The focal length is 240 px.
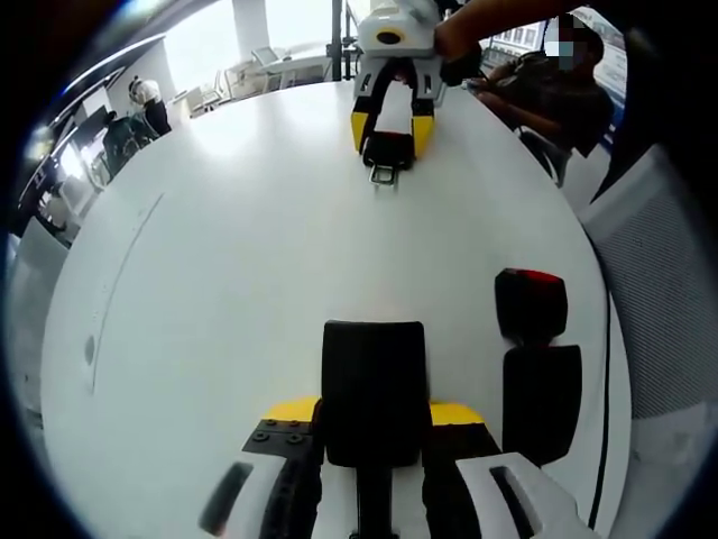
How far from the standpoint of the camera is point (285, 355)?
0.14 metres

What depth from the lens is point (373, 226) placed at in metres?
0.19

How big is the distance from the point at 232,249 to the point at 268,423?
0.522 ft

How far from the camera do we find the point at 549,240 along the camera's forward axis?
0.18 metres

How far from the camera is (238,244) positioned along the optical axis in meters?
0.18

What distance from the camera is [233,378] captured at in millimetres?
132

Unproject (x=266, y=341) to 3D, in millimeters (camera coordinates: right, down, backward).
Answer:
(-70, 35, -145)

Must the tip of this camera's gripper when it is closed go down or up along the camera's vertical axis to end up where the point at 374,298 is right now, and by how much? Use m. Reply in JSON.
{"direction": "up", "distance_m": 0.052}

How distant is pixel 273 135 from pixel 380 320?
0.33 meters

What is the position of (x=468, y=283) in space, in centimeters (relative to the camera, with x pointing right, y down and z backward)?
(7.0, -0.4, -16.3)

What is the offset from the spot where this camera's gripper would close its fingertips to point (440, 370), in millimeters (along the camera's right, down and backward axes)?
(39, -9, -21)

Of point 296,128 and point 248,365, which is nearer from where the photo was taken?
point 248,365

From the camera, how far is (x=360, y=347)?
0.359 feet

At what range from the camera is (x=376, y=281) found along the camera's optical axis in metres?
0.17

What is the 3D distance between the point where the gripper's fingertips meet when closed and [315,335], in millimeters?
58

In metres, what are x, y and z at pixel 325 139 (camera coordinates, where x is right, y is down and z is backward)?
(-0.060, -0.194, -0.264)

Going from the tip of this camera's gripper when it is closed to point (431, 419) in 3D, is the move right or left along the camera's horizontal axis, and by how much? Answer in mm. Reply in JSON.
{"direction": "right", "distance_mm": 22}

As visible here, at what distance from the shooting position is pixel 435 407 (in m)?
0.10

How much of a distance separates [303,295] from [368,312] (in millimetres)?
47

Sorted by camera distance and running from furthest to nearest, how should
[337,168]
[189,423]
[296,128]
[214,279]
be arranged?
[296,128] > [337,168] > [214,279] > [189,423]

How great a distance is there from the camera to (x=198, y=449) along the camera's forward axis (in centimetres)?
10.5

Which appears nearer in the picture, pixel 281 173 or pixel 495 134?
pixel 281 173

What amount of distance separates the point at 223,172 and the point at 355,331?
0.948 ft

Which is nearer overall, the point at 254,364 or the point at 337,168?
the point at 254,364

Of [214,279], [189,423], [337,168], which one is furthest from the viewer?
[337,168]

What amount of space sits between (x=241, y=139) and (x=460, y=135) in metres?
0.34

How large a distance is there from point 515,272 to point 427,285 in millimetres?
63
